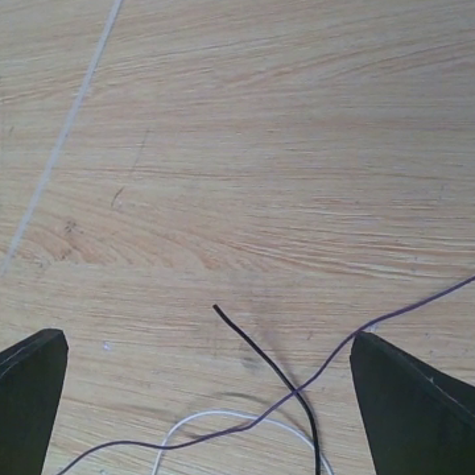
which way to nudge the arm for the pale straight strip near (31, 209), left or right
Easy: left.

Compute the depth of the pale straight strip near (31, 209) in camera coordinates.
0.388 m.

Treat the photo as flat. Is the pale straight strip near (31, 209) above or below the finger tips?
The pale straight strip near (31, 209) appears above the finger tips in the photo.

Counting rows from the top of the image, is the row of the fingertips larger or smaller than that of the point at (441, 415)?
The row number is smaller for the fingertips.

